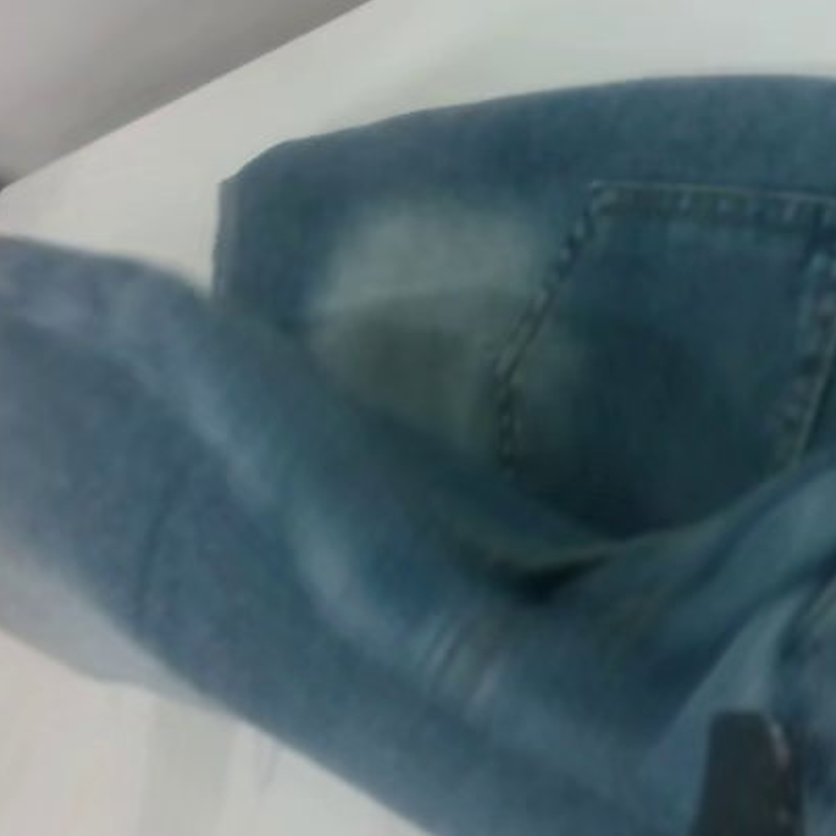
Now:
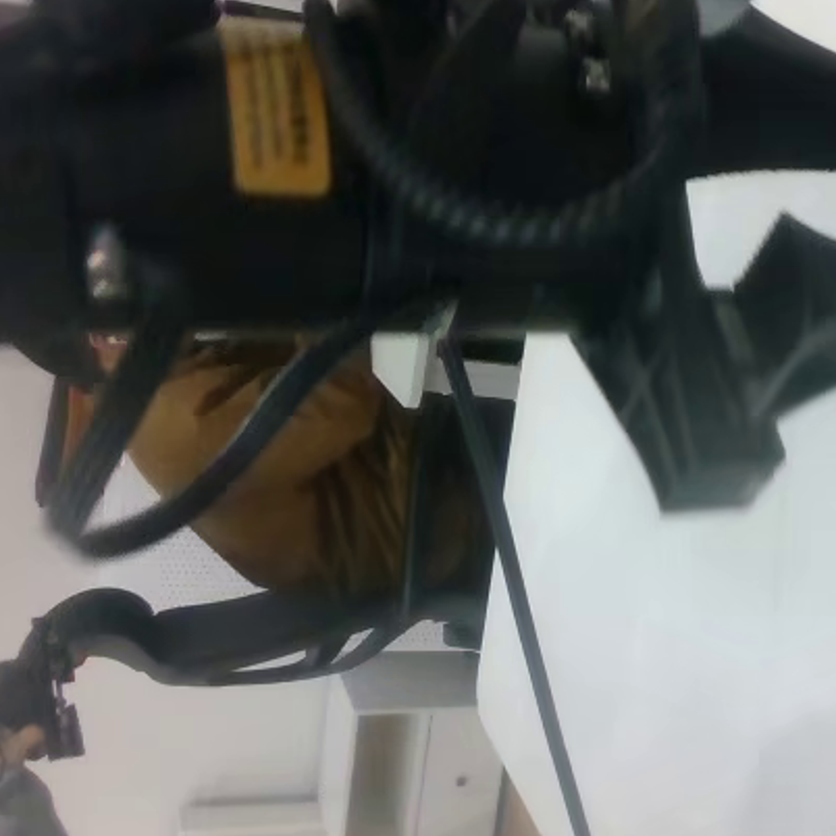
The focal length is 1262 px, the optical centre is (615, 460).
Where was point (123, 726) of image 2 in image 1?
out of view
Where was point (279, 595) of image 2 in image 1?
out of view
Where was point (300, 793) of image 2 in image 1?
out of view
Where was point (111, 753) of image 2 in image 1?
out of view
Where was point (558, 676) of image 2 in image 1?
out of view
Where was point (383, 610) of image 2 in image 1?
out of view
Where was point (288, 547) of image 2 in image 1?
out of view
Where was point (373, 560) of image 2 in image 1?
out of view
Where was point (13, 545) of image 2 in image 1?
out of view
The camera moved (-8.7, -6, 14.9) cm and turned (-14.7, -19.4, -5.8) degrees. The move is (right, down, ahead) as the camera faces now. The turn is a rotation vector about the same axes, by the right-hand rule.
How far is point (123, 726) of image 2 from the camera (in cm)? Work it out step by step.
Same point in image 1: out of view, so can't triangulate
Depth by eye ≈ 336.1 cm
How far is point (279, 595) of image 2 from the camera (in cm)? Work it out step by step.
Same point in image 1: out of view, so can't triangulate
Depth by eye ≈ 211.9 cm
